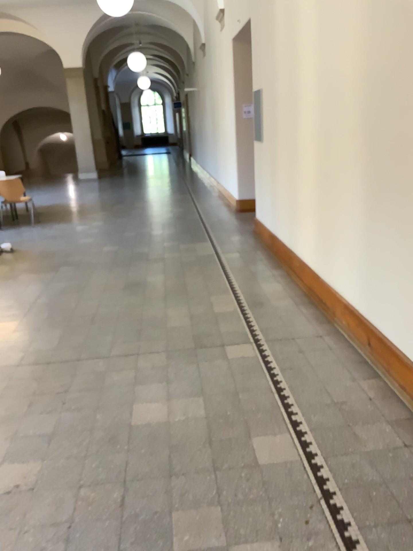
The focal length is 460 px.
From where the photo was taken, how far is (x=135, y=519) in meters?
1.84

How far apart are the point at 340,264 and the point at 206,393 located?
1438 mm

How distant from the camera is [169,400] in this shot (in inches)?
104

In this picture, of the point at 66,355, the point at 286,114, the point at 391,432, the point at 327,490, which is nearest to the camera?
the point at 327,490

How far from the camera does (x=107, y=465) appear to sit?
84.8 inches

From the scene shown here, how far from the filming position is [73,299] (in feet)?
14.0

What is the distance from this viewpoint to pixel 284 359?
2994mm

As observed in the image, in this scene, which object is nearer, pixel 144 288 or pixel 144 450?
pixel 144 450

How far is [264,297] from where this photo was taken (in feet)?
13.4

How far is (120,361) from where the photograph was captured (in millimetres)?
3100

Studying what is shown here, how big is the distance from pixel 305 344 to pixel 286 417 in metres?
0.84

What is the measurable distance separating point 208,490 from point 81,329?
6.51 feet

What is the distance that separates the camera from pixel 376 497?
1868 millimetres

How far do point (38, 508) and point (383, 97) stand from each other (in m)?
2.63

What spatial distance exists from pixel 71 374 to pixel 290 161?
279 centimetres

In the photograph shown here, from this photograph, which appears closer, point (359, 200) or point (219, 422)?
point (219, 422)

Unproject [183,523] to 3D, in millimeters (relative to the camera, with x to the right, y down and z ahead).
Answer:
(-89, 993, 1803)

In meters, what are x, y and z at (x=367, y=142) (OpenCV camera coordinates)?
(0.96, -0.75, 2.73)

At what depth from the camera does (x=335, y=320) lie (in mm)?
3395

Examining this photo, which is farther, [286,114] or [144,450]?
[286,114]

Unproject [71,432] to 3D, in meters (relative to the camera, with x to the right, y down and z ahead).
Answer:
(-0.70, 0.85, 2.40)

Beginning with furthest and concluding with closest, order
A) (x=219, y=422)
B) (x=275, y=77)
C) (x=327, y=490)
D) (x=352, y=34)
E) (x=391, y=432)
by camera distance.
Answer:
(x=275, y=77) → (x=352, y=34) → (x=219, y=422) → (x=391, y=432) → (x=327, y=490)

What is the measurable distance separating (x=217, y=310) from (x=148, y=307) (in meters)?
0.61
